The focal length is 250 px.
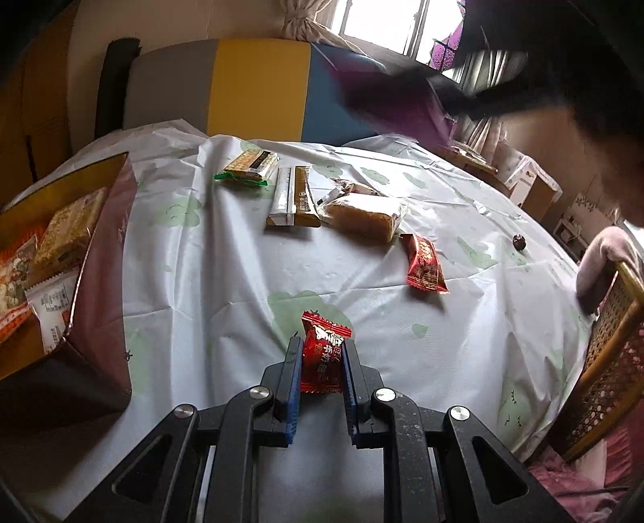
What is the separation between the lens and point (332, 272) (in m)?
0.176

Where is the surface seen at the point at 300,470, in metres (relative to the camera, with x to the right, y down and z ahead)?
(-0.008, 0.081, 0.083)

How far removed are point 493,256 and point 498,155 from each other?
168.3cm

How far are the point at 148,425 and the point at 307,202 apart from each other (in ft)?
0.683

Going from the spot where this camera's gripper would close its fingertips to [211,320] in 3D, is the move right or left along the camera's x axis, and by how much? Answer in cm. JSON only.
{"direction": "left", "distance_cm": 6.1}

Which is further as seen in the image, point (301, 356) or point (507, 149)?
point (507, 149)

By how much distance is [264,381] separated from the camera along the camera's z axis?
0.278 ft

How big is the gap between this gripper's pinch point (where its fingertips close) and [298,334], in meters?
0.013

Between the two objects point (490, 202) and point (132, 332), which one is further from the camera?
point (490, 202)

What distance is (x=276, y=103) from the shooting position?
0.759 metres

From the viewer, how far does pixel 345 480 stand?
8.2 centimetres

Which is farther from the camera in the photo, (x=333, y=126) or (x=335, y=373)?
(x=333, y=126)

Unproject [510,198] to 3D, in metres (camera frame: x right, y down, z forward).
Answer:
(1.358, -0.581, 1.296)

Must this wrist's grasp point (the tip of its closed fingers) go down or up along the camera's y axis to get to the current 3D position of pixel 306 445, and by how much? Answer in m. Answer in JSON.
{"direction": "down", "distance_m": 0.038}

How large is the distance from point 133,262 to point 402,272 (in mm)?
212

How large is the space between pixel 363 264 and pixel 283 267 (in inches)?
2.49

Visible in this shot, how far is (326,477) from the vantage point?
82mm

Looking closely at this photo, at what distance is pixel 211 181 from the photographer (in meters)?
0.251

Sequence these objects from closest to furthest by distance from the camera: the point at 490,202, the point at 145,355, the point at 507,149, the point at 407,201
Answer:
the point at 145,355 < the point at 407,201 < the point at 490,202 < the point at 507,149

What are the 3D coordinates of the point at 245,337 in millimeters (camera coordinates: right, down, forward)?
(-39, 30, 126)

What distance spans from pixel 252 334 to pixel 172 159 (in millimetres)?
314

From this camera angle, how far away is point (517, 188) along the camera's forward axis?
124.3 centimetres

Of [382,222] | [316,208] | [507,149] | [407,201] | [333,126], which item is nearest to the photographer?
[382,222]

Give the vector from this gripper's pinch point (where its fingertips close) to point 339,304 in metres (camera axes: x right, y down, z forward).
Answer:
(0.013, -0.020, 0.025)

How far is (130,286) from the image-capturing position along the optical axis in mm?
131

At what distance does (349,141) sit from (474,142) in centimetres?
103.5

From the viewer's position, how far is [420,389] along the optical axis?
0.121 m
